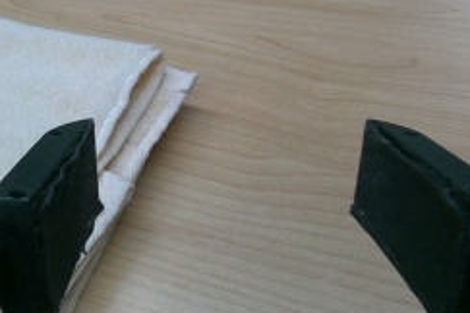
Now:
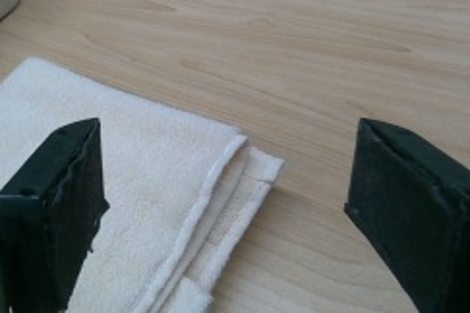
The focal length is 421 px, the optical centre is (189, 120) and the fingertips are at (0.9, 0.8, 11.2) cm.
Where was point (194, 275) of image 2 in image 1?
[115, 170]
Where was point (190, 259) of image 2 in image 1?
[111, 157]
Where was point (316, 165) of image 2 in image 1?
[230, 86]
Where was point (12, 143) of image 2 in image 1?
out of view
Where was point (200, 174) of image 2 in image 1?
[118, 83]
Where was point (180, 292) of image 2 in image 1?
[103, 185]
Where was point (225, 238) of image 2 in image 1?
[144, 139]
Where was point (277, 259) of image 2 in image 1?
[195, 163]
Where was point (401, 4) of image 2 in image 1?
out of view
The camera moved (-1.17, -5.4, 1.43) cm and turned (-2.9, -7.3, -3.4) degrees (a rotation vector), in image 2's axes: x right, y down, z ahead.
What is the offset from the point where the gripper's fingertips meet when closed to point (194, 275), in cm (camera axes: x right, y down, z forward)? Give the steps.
Match in image 1: (115, 170)
Lens distortion: small
With the camera's turn undone = (115, 170) rotated by (2.9, 7.3, 3.4) degrees = (167, 145)
Shift in y = 145 - 275 = -130 px
Pixels from centre = 145 - 120 = 25 px
Depth = (focal length · move down - pixels from centre · move ahead) / shift = (421 · (-5.4) - 25 · 1.43) / (-130) = (-2273.4 - 35.75) / (-130) = -2309.15 / (-130) = 17.8 cm
Right of the camera = (x - centre x) · depth / focal length = (194 - 189) · 17.8 / 421 = 0.2 cm
Down from the camera = (y - centre y) · depth / focal length = (275 - 120) · 17.8 / 421 = 6.6 cm
From the fingertips = (right, down, depth) - fingertips = (0.2, 6.6, 17.8) - (0.9, 0.8, 11.2) = (-0.7, 5.8, 6.6) cm
Between the fingers? no
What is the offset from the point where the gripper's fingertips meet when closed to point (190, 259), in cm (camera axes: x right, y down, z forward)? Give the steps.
Match in image 1: (111, 157)
Lens distortion: small
With the camera's turn undone = (111, 157) rotated by (2.9, 7.3, 3.4) degrees = (164, 132)
Shift in y = 132 - 259 = -127 px
Pixels from centre = 132 - 120 = 12 px
Depth = (focal length · move down - pixels from centre · move ahead) / shift = (421 · (-5.4) - 12 · 1.43) / (-127) = (-2273.4 - 17.16) / (-127) = -2290.56 / (-127) = 18.0 cm
Right of the camera = (x - centre x) · depth / focal length = (190 - 189) · 18.0 / 421 = 0.0 cm
Down from the camera = (y - centre y) · depth / focal length = (259 - 120) · 18.0 / 421 = 5.9 cm
From the fingertips = (right, down, depth) - fingertips = (0.0, 5.9, 18.0) - (0.9, 0.8, 11.2) = (-0.9, 5.1, 6.8) cm
Between the fingers? no
